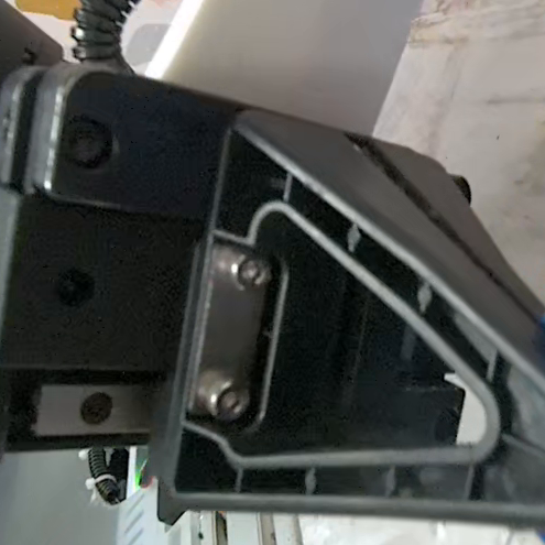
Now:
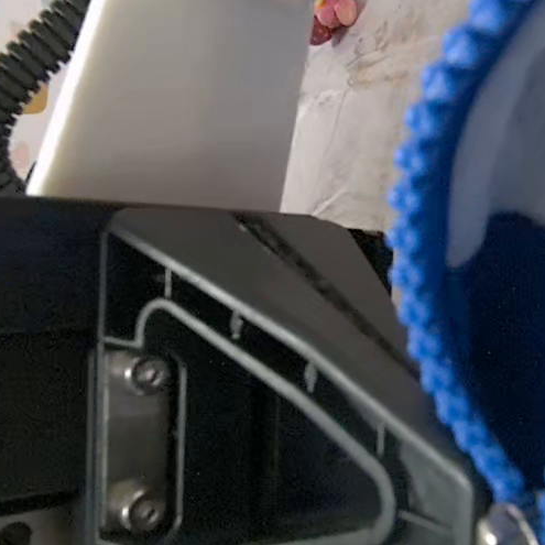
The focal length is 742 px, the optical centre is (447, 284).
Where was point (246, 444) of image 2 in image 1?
[330, 355]
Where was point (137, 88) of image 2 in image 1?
[277, 0]
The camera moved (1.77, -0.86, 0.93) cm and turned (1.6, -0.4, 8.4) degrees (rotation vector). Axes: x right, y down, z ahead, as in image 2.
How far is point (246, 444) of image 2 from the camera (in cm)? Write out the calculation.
In image 1: (330, 355)
Lens distortion: small, but non-square pixels can throw off triangulation
Depth ≈ 12.8 cm
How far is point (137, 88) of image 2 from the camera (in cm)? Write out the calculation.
In image 1: (277, 0)
Lens distortion: small, but non-square pixels can throw off triangulation
Depth ≈ 13.4 cm
